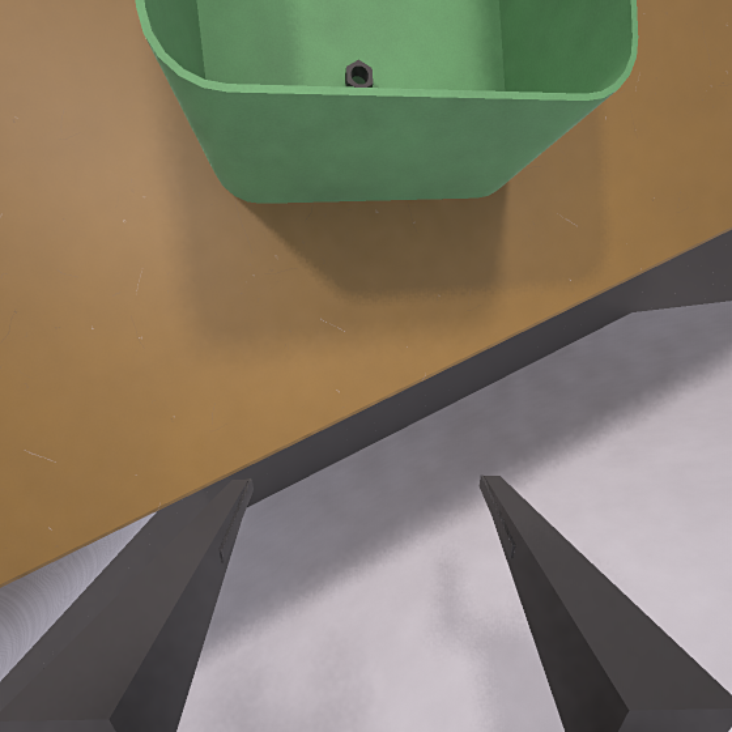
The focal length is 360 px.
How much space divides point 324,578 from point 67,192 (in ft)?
2.02

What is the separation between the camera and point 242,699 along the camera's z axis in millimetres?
438

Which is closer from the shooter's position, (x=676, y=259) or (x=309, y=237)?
(x=309, y=237)

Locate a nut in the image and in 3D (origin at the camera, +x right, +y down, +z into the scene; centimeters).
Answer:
(360, 72), at (-0.3, -14.7, 17.9)

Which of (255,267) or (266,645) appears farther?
(266,645)

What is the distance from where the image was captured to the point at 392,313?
19.2 cm

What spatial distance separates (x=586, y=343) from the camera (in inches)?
46.10

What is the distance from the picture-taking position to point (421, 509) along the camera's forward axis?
66.5cm

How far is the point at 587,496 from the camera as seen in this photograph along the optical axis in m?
0.51

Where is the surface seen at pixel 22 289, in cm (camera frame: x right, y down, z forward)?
(-15.7, -3.5, 16.3)

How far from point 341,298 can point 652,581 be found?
43.2 cm

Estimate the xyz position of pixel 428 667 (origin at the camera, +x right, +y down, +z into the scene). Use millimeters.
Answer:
(66, 319, 377)

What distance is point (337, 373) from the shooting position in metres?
0.19

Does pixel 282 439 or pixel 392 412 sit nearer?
pixel 282 439

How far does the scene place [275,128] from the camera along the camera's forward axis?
120 millimetres

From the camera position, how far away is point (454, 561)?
1.655 feet

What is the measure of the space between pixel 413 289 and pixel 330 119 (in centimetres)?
9.4

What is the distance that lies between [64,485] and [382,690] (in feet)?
1.26
